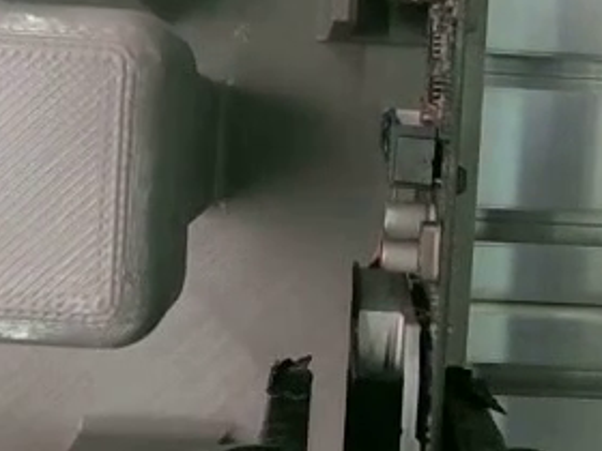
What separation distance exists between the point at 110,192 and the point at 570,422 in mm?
183

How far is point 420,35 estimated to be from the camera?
0.665 feet

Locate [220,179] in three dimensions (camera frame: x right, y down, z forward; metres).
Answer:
(-0.020, -0.012, 0.210)

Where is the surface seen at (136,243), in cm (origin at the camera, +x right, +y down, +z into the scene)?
(-1.4, 0.1, 7.2)

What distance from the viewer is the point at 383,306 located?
0.140 metres

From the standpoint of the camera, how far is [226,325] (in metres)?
0.215

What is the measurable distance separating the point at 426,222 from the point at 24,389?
0.126m

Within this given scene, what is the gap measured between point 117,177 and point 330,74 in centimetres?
14.3

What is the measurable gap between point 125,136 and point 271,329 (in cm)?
14.9

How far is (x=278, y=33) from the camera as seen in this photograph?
8.13 inches

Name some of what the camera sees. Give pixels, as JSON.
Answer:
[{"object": "gpu", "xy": [428, 44]}]

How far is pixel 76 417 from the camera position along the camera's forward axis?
21.8 cm

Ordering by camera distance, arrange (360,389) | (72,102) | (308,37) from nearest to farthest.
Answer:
(72,102) → (360,389) → (308,37)

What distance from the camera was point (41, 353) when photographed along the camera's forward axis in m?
0.217

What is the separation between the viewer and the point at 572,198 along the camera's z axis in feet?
0.710

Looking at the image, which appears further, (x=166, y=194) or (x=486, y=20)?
(x=486, y=20)

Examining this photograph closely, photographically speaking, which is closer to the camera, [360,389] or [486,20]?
[360,389]

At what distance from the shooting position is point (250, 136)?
20.9cm
